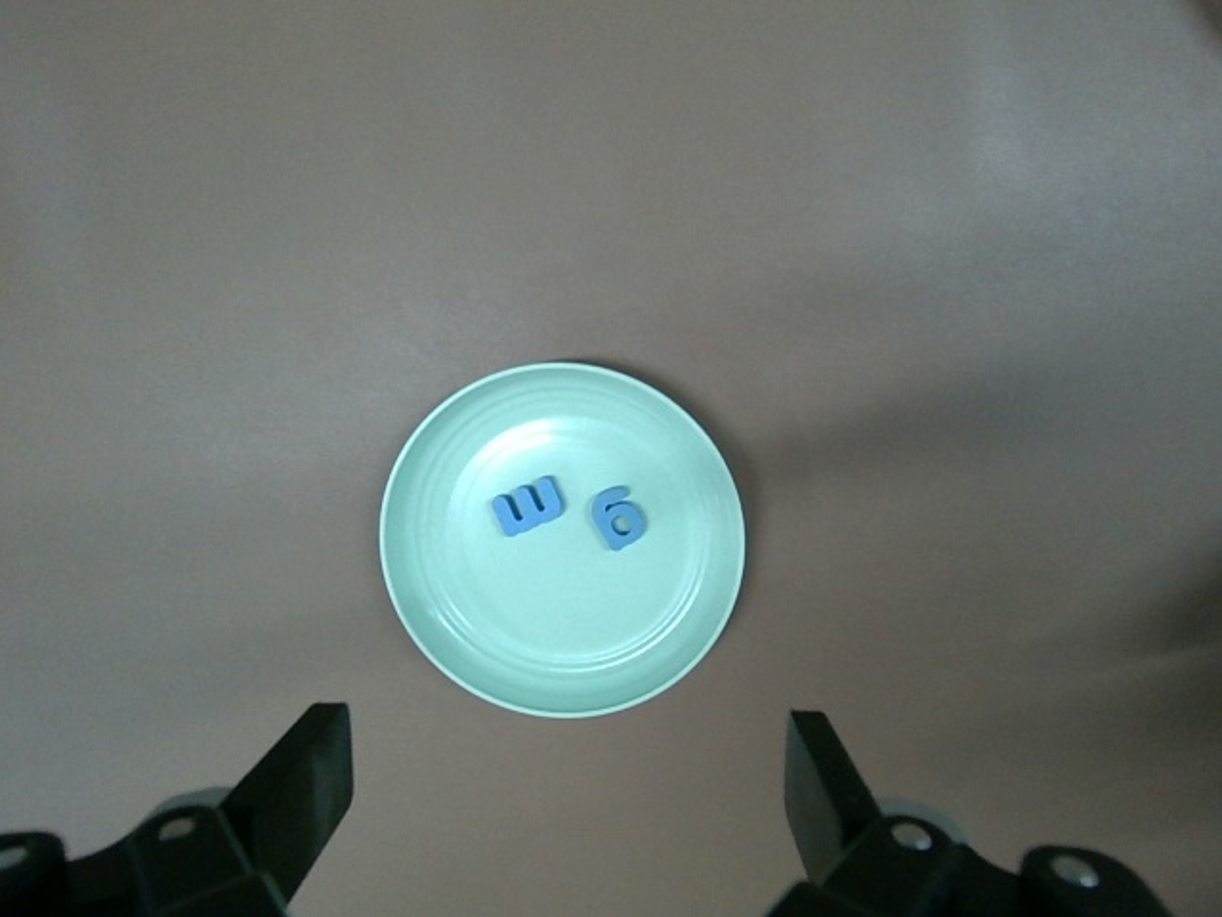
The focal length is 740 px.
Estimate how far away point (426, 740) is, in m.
0.45
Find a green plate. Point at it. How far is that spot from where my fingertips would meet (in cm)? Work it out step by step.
Where the fingertips would meet: pixel (570, 746), depth ≈ 16.4 cm
Green plate: pixel (566, 543), depth ≈ 42.3 cm
Ahead = object depth - fingertip depth = 42.3 - 16.4 = 25.9 cm
Right of the fingertips ≈ -1.9 cm
Down from the fingertips ≈ -1.8 cm
Straight-line distance = sqrt(ahead^2 + right^2 + down^2) = sqrt(25.9^2 + (-1.9)^2 + (-1.8)^2) = 26.0 cm
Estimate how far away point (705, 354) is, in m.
0.41
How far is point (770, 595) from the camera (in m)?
0.43
